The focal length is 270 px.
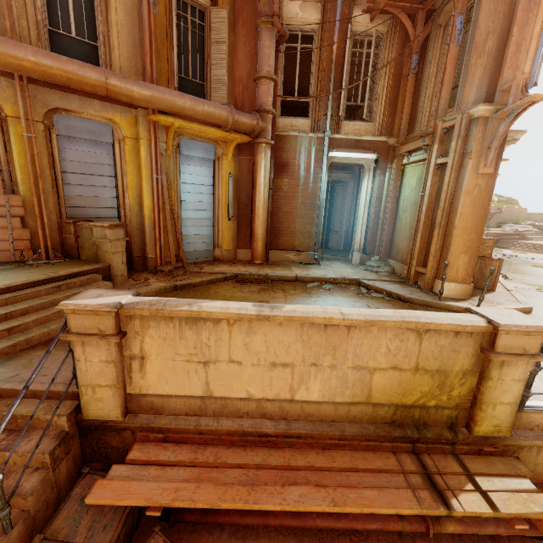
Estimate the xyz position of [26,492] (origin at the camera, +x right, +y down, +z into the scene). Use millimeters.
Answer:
(-2379, 2148, 2639)

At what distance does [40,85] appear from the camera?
5.93 meters

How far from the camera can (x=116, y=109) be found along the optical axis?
22.7ft

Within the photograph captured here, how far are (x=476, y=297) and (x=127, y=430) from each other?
8.42 meters

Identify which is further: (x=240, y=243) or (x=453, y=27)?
(x=240, y=243)

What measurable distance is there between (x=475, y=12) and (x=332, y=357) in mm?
9347

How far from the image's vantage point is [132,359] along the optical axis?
319 centimetres

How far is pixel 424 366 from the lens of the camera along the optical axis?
3225 millimetres

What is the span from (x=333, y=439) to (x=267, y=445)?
819 millimetres

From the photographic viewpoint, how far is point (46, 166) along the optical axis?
20.7 ft

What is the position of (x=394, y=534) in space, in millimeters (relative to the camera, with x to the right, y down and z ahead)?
(1605, 3438, 3555)

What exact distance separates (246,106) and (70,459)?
9.73 m

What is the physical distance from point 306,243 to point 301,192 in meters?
1.89

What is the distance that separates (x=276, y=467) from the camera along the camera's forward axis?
3.08 metres

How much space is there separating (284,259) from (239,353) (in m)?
7.44

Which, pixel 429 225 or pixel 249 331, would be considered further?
pixel 429 225

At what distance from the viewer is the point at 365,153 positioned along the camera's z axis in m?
9.16

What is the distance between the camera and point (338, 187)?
42.9 feet

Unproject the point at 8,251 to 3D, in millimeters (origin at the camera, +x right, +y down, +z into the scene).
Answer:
(-5989, -453, 6172)

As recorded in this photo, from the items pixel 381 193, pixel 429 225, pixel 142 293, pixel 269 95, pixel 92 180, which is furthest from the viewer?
pixel 381 193

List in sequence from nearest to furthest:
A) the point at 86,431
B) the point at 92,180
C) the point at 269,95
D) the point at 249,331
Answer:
the point at 249,331 → the point at 86,431 → the point at 92,180 → the point at 269,95

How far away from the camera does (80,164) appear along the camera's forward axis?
22.6 feet

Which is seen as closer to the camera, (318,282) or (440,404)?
(440,404)
